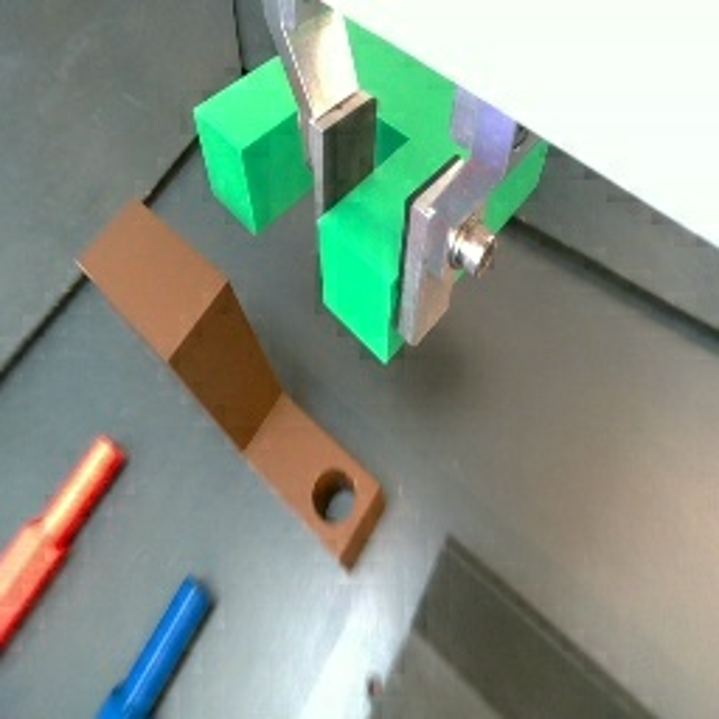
Query: Which object has the greater depth, the spot at pixel column 616, row 481 or the spot at pixel column 18, row 214?
Options: the spot at pixel column 18, row 214 | the spot at pixel column 616, row 481
Result: the spot at pixel column 18, row 214
Query: Need the farther of the spot at pixel column 442, row 664 and the spot at pixel column 596, row 214 from the camera.
Options: the spot at pixel column 442, row 664 | the spot at pixel column 596, row 214
Result: the spot at pixel column 596, row 214
Query: distance camera the spot at pixel column 619, row 136
Options: 2.5in | 13.6in | 7.8in | 4.4in
Result: 2.5in
Query: Camera-to-spot at pixel column 537, row 484 range?
Options: 2.9in | 4.9in | 14.2in | 8.4in
Result: 8.4in
Query: What's the range from the camera to the spot at pixel column 150, row 563?
Options: 4.4in | 9.0in | 18.2in
Result: 9.0in
